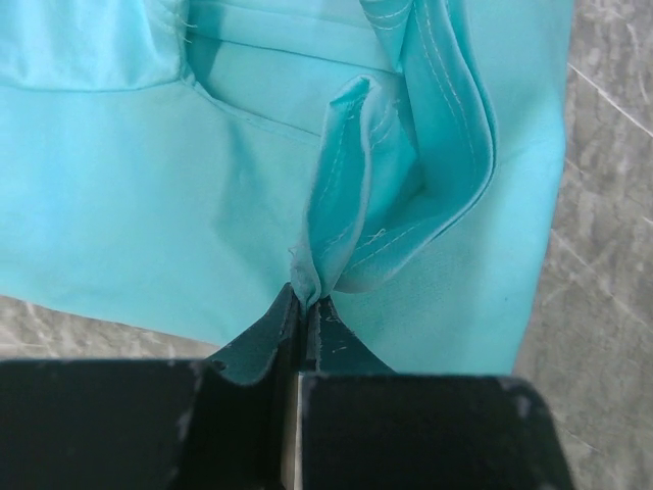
- Tell me the distance between the camera and the spot at pixel <450, 262>. Round it.
- Approximately 21 cm
- Not the pixel distance, the real one: how far is the spot at pixel <450, 262> from the spot at pixel <541, 186>? Round it.
- Approximately 6 cm
- distance from camera to the spot at pixel <154, 169>? Round it.
- Approximately 22 cm
- I'd like the distance from the camera to the spot at pixel <416, 181>. Round it.
- Approximately 20 cm
- Distance from camera to the spot at pixel <205, 108>: does it exceed 10 cm? True or false?
- True
